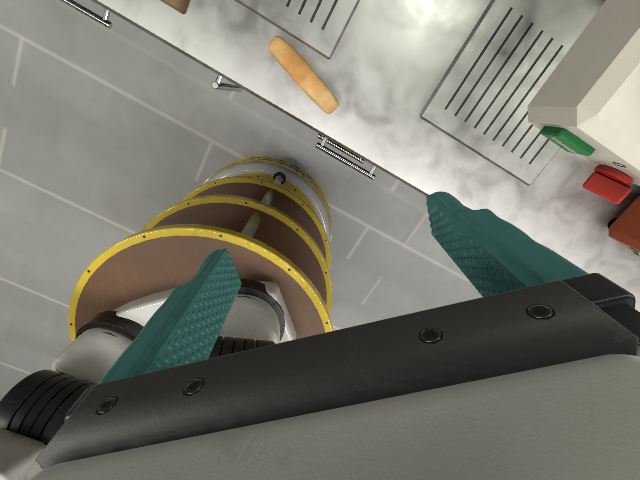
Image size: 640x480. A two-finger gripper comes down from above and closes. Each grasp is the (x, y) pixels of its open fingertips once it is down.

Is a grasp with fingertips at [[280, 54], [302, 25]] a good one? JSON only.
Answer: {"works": false, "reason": "finger_hits_object"}

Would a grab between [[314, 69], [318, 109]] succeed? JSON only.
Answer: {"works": false, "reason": "too_narrow"}

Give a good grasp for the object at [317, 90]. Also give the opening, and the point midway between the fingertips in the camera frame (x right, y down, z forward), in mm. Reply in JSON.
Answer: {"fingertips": [[292, 90], [317, 62]], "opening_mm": 58, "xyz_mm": [-25, -263, 540]}

